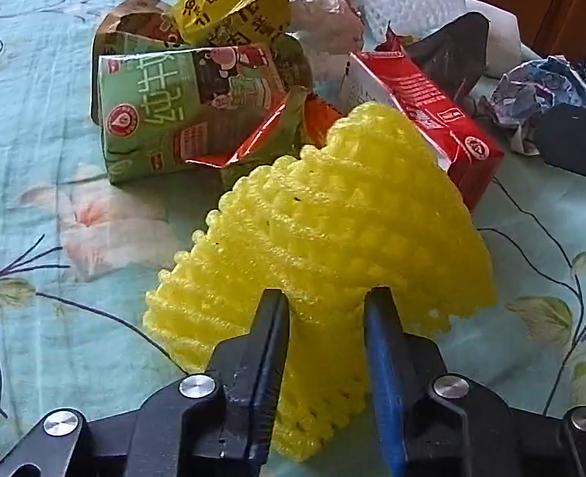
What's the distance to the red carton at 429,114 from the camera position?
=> around 18.1 cm
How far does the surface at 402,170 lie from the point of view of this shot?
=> around 11.2 cm
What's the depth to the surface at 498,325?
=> around 16.9 cm
